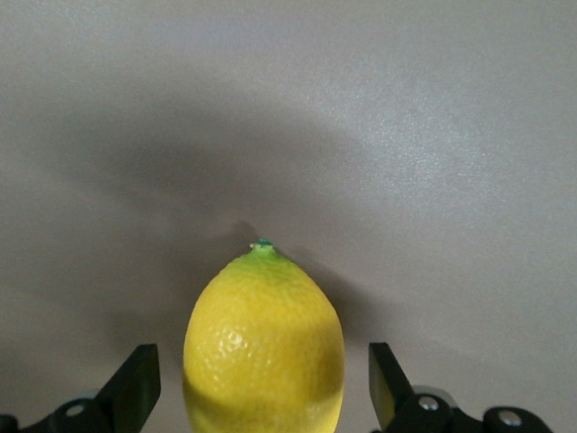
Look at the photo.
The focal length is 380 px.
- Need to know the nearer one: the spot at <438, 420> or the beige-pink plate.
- beige-pink plate not visible
